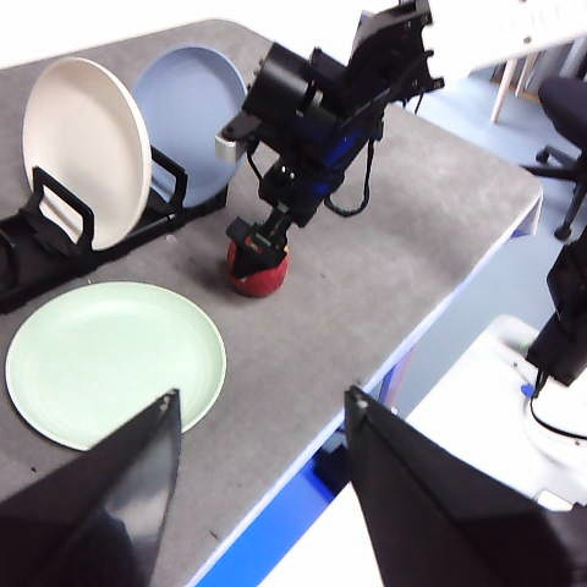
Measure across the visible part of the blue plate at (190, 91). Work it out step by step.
Physical span ≈ 18.1 cm
Edge pixels: (166, 54), (232, 175)
Apparent span = √((232 - 166)² + (175 - 54)²) = 138 px
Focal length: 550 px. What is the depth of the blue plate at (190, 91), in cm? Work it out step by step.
Distance from the camera = focal length · physical span / apparent span = 550 · 18.1 / 138 = 72.1 cm
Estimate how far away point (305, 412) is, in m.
0.549
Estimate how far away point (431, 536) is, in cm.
8.4
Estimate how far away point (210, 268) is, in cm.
66.9
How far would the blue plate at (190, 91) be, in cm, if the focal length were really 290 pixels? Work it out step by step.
Distance from the camera = focal length · physical span / apparent span = 290 · 18.1 / 138 = 38.0 cm
